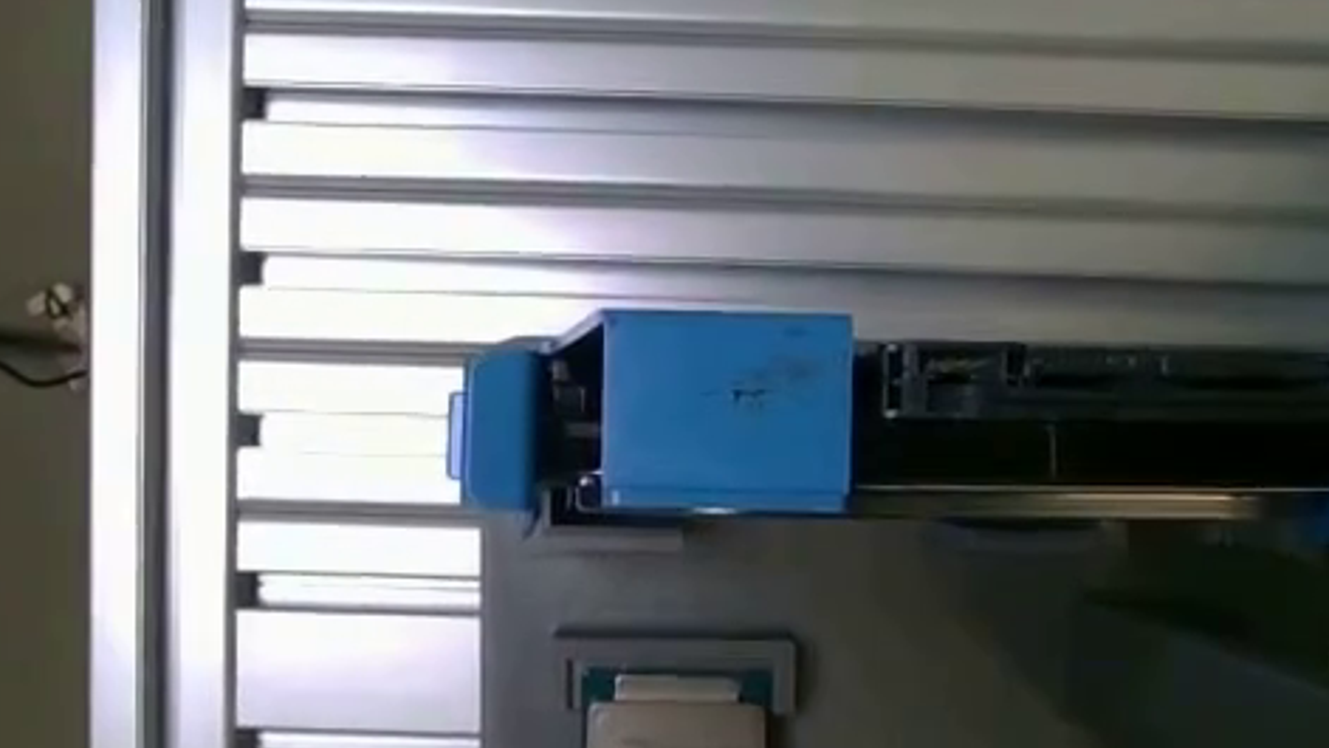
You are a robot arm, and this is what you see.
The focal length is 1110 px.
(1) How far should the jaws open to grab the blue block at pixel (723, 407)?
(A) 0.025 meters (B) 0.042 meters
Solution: A
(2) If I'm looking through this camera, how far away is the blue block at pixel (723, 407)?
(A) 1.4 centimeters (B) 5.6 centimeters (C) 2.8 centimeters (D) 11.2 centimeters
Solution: D
